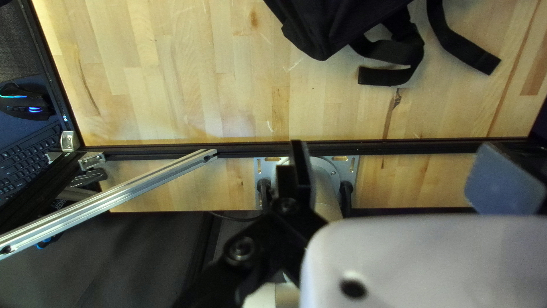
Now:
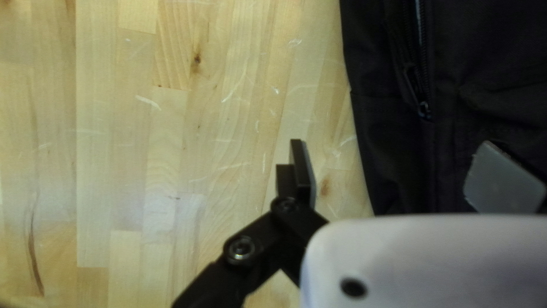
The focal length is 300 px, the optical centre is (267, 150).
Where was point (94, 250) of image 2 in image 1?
[118, 82]
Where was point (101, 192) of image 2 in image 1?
[110, 40]
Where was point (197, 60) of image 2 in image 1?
out of view
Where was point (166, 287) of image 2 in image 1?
[167, 107]
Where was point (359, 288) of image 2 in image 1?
on the gripper
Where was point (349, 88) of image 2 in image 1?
out of view
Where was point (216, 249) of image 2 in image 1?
[191, 77]
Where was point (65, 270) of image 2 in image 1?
[106, 97]
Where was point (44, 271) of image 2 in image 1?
[96, 98]
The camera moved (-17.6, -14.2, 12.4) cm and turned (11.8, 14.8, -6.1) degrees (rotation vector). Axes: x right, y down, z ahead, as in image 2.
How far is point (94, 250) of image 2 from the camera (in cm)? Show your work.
Match in image 1: (118, 82)
Lens distortion: small
With the camera's turn undone = (118, 82) rotated by (-11.8, -14.8, 6.1) degrees = (19, 117)
Parallax in y = 117 - 250 = -133 px
Pixels from centre = 117 - 150 = -33 px
Depth = (focal length × move down - pixels from centre × move ahead) / parallax = (300 × (-14.2) - (-33) × 12.4) / (-133) = (-4260 - (-409.2)) / (-133) = -3850.8 / (-133) = 29.0 cm
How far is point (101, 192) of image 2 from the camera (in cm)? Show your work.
Match in image 1: (110, 40)
Lens distortion: small
With the camera's turn undone = (110, 40) rotated by (-11.8, -14.8, 6.1) degrees = (20, 71)
Parallax in y = 71 - 192 = -121 px
Pixels from centre = 71 - 150 = -79 px
Depth = (focal length × move down - pixels from centre × move ahead) / parallax = (300 × (-14.2) - (-79) × 12.4) / (-121) = (-4260 - (-979.6)) / (-121) = -3280.4 / (-121) = 27.1 cm
